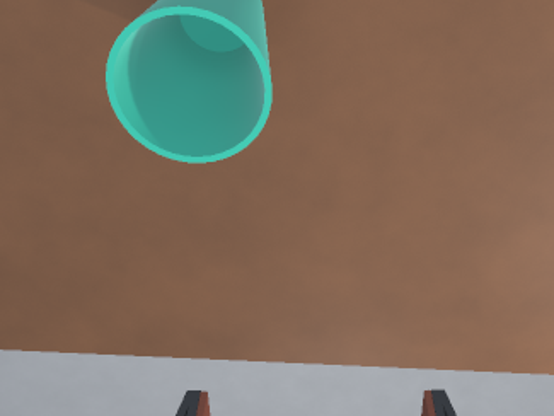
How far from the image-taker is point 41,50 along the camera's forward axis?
1.328 ft

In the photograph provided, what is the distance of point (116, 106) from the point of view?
0.30 meters

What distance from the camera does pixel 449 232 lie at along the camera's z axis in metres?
0.45

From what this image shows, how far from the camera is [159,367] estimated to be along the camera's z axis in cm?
177.4

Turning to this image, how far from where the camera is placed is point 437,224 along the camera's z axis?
0.45 m

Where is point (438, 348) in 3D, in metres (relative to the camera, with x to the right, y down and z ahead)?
(0.117, 0.102, 0.506)

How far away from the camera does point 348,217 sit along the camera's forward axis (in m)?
0.45

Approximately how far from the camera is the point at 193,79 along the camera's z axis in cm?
36.6

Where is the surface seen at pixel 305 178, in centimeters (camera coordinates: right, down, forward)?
(1.8, -1.8, 43.8)

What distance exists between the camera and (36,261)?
481 mm

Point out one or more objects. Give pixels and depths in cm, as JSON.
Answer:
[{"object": "cup", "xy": [195, 69], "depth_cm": 37.4}]
